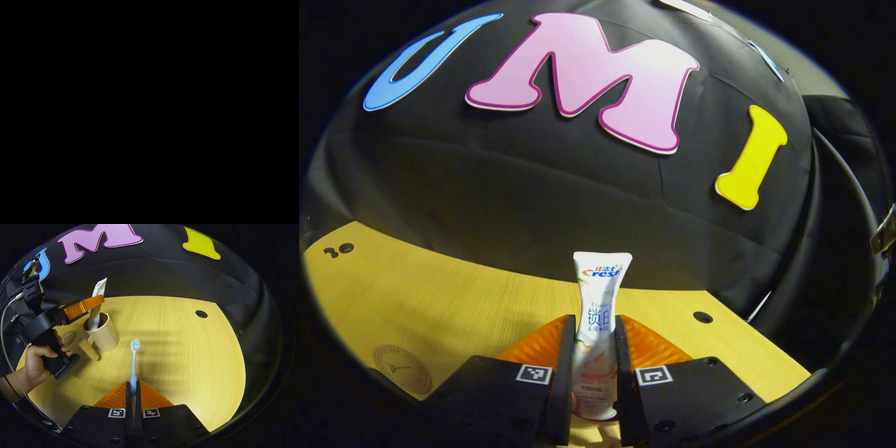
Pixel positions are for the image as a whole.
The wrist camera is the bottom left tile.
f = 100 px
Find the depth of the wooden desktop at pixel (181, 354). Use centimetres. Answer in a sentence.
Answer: The wooden desktop at pixel (181, 354) appears at a camera distance of 26.8 centimetres.
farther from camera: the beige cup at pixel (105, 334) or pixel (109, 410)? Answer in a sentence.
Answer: In this photo, of the beige cup at pixel (105, 334) and pixel (109, 410), the more distant one is the beige cup at pixel (105, 334).
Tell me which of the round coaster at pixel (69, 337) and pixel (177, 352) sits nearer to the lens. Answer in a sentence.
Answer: The round coaster at pixel (69, 337) and pixel (177, 352) differ in depth, and the closer of them is pixel (177, 352).
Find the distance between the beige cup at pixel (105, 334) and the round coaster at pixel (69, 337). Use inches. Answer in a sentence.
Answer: The direct distance between the beige cup at pixel (105, 334) and the round coaster at pixel (69, 337) works out to 10.0 inches.
